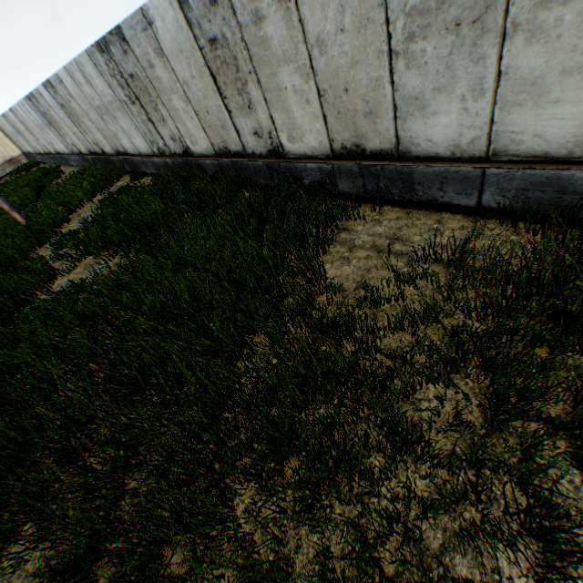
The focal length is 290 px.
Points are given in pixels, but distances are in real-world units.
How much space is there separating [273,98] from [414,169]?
9.06ft

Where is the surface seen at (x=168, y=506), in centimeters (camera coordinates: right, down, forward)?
(-119, 208, 282)

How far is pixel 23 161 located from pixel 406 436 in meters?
39.5

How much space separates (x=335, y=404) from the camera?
299 cm

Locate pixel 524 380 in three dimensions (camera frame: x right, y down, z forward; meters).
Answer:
(2.06, 0.79, 2.58)

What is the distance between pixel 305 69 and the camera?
4.38 metres

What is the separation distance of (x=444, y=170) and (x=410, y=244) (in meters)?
1.10

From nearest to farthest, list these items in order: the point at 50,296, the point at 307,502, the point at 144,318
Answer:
1. the point at 307,502
2. the point at 144,318
3. the point at 50,296

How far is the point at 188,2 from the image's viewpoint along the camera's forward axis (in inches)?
189

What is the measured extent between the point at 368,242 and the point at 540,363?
2.77 metres

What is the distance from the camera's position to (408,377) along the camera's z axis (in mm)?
3152

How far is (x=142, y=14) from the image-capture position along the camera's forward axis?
5.62 meters

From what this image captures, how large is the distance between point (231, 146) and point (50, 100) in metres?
11.5

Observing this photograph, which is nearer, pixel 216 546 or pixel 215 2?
pixel 216 546

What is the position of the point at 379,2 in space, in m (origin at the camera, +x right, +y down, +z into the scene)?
(0.99, -3.25, 3.28)

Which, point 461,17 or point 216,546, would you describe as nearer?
point 216,546

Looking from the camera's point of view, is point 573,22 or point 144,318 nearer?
point 573,22

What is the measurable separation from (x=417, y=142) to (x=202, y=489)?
16.2 feet

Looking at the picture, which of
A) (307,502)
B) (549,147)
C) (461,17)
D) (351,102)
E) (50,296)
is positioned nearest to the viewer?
(307,502)

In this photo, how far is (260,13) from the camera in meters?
4.20

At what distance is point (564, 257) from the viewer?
3.47 meters

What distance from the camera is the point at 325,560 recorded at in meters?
2.26

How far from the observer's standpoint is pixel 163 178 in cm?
927
